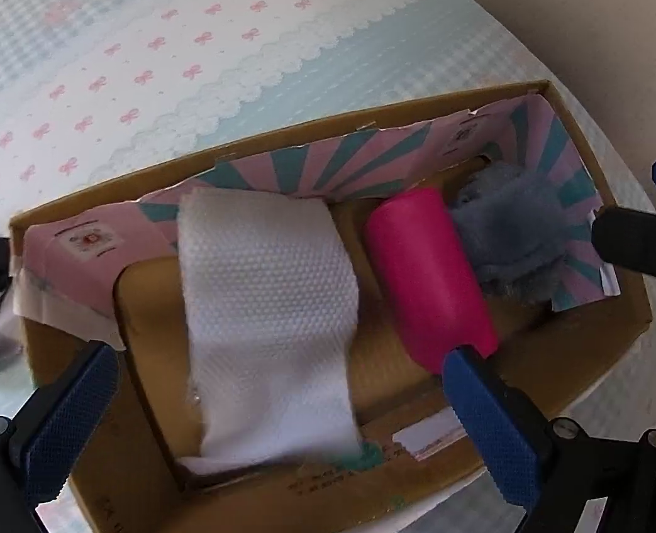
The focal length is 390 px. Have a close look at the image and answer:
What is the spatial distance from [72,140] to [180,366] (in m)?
0.180

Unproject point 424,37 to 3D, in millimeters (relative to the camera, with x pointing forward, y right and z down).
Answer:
(305, 95, -207)

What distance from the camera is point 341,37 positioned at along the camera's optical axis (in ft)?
0.933

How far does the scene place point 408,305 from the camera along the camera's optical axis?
0.689 feet

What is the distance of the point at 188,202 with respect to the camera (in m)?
0.165

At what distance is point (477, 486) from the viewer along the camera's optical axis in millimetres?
218

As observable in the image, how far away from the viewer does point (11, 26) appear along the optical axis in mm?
230

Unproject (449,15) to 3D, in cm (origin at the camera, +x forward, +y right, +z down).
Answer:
(32.4, 13.4, -25.2)

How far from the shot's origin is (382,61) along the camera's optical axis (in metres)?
0.286

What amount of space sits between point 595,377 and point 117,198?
9.54 inches

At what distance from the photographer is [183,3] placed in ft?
0.877

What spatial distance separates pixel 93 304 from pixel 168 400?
0.224 ft

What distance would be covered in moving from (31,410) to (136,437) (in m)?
0.125

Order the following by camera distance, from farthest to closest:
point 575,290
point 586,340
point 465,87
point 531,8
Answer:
point 531,8 → point 465,87 → point 575,290 → point 586,340

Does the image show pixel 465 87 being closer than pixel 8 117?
No

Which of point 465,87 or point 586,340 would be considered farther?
point 465,87

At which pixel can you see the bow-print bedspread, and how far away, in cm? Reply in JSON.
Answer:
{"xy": [169, 59], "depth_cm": 25.1}

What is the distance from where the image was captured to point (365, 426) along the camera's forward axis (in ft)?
0.697
